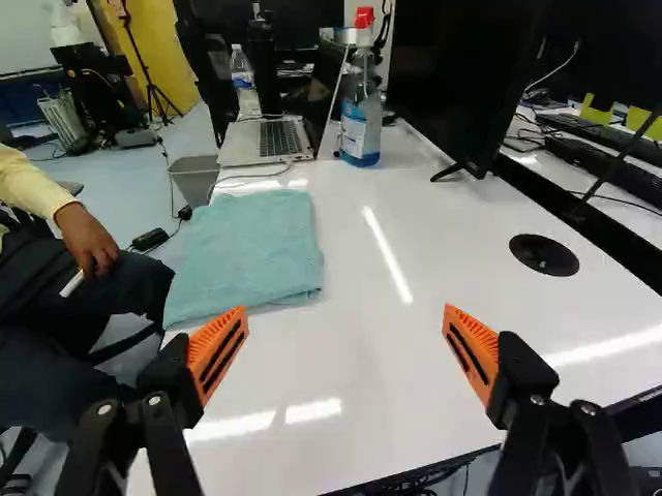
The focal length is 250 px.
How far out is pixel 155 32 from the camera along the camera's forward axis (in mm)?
2712

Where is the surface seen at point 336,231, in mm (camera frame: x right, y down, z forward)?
(-6, -41, 390)

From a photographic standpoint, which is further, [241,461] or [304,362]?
[304,362]

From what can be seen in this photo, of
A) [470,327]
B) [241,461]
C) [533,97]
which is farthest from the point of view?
[533,97]

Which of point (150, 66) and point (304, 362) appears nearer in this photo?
point (304, 362)

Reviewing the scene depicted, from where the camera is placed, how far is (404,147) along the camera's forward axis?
2.165 ft

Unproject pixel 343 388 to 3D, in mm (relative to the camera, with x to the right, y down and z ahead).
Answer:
(3, 115, 218)

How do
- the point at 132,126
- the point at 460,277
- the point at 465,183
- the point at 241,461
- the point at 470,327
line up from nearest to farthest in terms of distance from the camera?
1. the point at 470,327
2. the point at 241,461
3. the point at 460,277
4. the point at 465,183
5. the point at 132,126

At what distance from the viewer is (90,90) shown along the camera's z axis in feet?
7.935

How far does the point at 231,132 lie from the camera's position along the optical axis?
2.304 ft

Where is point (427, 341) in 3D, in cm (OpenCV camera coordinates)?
(8.9, 8.5, 25.2)

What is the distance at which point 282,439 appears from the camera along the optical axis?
0.625 feet

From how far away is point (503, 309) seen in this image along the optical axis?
284 mm

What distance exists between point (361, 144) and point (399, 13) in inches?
15.55

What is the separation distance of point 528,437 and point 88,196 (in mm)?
2942

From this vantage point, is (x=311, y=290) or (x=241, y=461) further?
(x=311, y=290)

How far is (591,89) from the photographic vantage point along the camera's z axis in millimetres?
460

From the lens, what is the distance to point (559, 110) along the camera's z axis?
2.955 feet

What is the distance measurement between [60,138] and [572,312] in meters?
4.387

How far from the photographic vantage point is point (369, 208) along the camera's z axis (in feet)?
1.452

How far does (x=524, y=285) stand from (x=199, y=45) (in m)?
1.293

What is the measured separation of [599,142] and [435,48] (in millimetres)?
552

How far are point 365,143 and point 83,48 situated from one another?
3.288m
